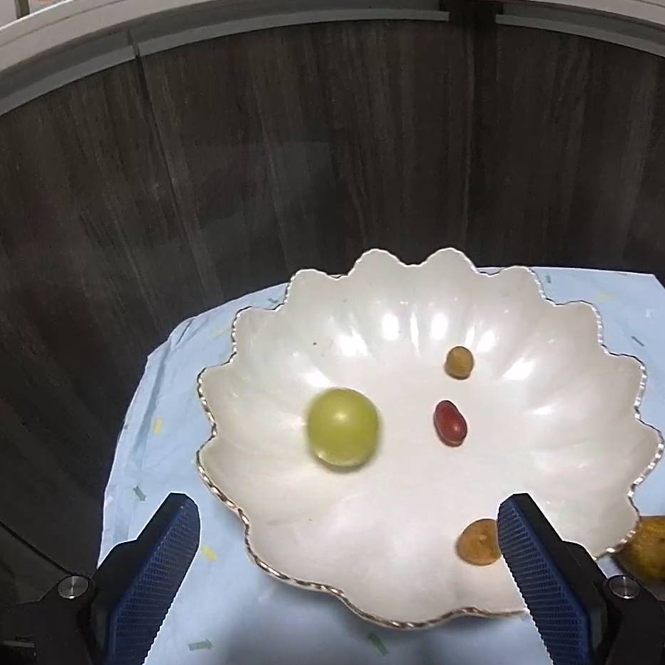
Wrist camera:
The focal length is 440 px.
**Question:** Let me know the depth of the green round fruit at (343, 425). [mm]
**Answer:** 252

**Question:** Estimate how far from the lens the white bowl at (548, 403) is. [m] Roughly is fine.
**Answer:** 0.30

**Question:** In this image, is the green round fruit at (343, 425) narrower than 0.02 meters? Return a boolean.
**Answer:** false

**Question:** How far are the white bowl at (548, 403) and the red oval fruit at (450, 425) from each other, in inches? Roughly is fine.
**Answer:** 3

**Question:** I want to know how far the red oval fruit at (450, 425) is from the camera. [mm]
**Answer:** 284

